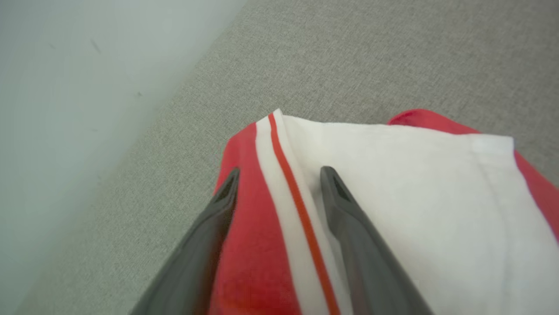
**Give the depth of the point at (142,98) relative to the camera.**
approx. 34.1 cm

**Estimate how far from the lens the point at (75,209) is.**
approx. 38.6 cm

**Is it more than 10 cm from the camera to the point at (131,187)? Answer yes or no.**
yes

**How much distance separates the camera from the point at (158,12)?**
approx. 28.0 cm

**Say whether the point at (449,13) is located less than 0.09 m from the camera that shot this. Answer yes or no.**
no

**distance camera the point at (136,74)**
approx. 31.2 cm

